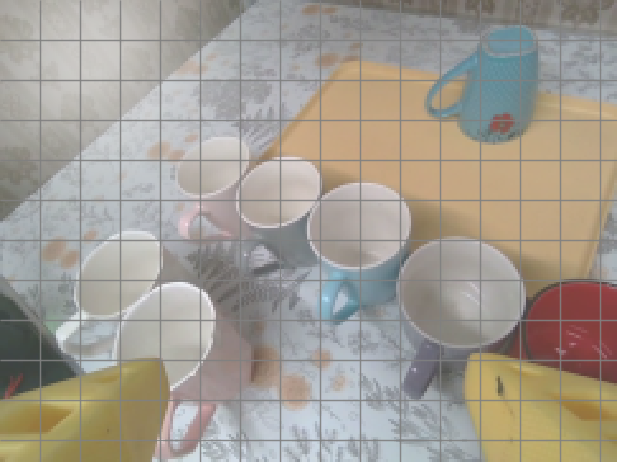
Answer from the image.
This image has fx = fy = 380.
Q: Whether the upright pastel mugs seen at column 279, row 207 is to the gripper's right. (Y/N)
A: N.
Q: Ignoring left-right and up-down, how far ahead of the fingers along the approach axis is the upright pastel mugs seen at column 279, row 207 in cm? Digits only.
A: 29.1
